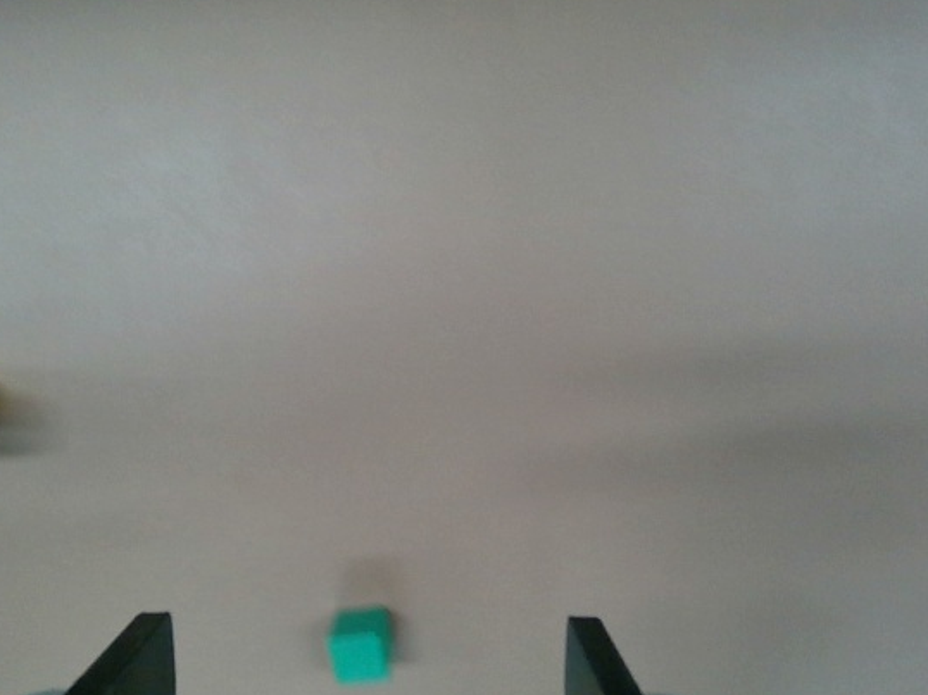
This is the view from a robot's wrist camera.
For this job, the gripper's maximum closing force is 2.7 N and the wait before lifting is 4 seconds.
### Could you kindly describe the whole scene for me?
A camera looks onto a plain, mostly empty greyish surface with soft shadows across it. A small teal cube sits near the bottom between two dark gripper fingers. At the left edge, part of a blurry yellowish-brown object is just in view.

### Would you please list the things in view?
Teal cube, two dark gripper fingers, blurry yellowish-brown object, greyish surface

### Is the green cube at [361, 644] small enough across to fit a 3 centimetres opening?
nope

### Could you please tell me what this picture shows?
It shows a small teal cube on a plain greyish surface, between two dark gripper fingers at the bottom edge, with a blurry yellowish-brown object partly visible at the left.

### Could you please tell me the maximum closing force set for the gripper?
2.7 N

